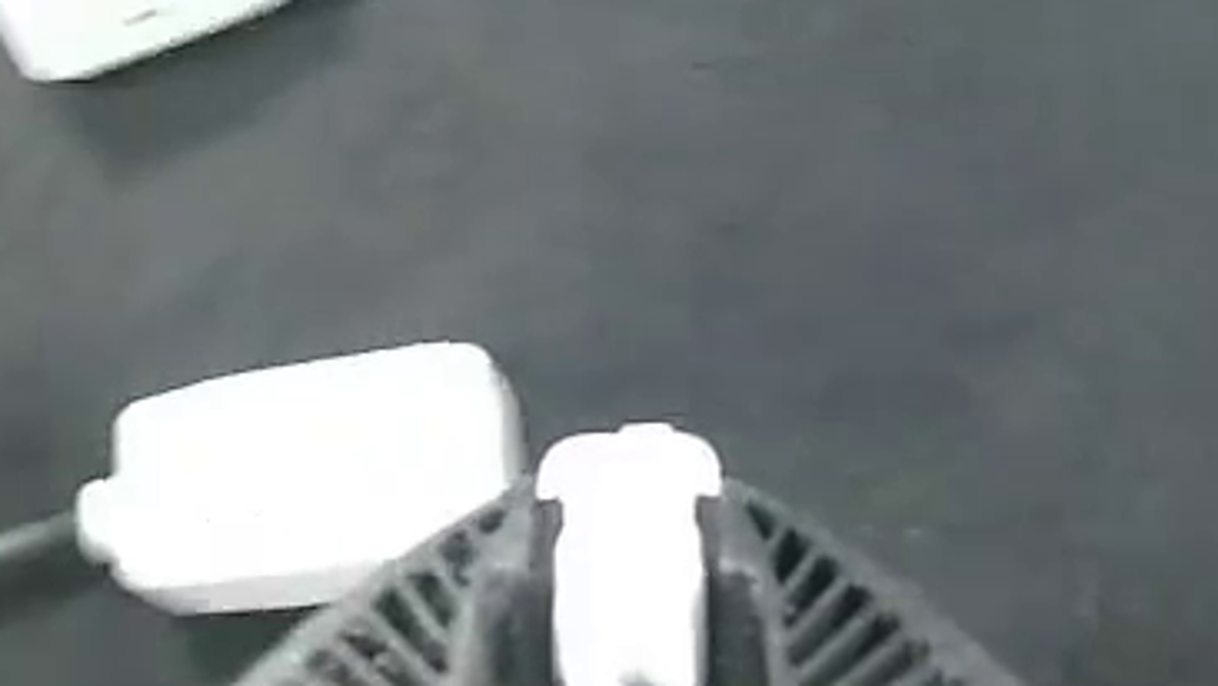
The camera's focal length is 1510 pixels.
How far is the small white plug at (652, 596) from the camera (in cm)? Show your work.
Physical size ~ 1.2 cm
Edge pixels: (554, 596), (707, 596)
Size in the image = 707 - 554 = 153 px
Distance = focal length * physical size / size in the image = 1510 * 1.2 / 153 = 11.8 cm
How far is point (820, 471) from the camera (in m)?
0.21
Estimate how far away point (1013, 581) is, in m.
0.20
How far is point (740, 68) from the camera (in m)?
0.24
